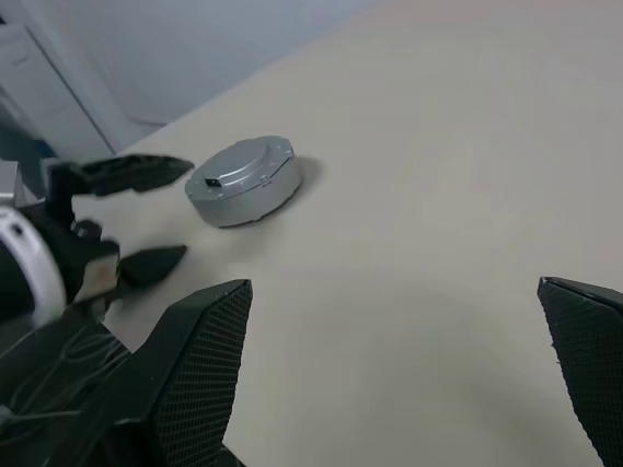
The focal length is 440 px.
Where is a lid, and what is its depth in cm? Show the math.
Pixel: (243, 178)
Endpoints: (188, 194), (290, 143)
Apparent span = sqrt((290 - 188)^2 + (194 - 143)^2) = 114 px
Real span: about 9.1 cm
Distance from the camera = focal length * real span / apparent span = 440 * 9.1 / 114 = 35.1 cm
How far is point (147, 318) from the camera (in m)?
0.299
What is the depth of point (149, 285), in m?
0.325
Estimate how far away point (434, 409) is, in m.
0.166
